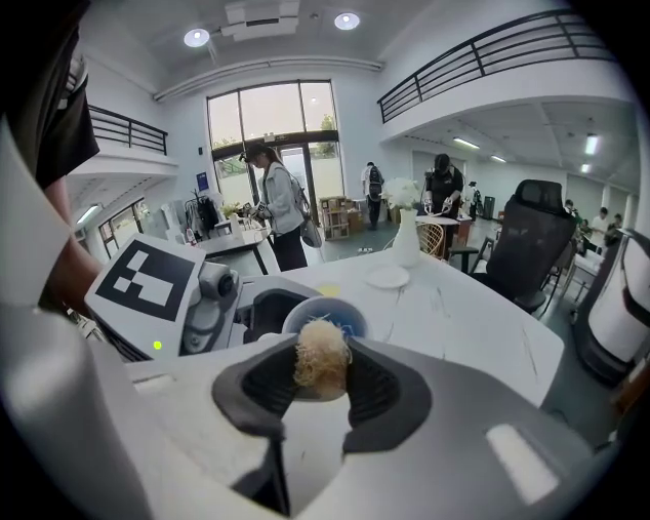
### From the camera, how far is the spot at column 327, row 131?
Estimated at 3.43 m.

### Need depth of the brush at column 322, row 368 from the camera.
Maybe 0.08 m.

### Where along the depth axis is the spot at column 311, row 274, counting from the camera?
Approximately 0.56 m.

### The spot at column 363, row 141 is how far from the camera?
It's about 3.49 m away.

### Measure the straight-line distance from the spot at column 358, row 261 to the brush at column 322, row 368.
My estimate is 0.56 m.

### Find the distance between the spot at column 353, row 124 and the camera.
Looks like 3.28 m.

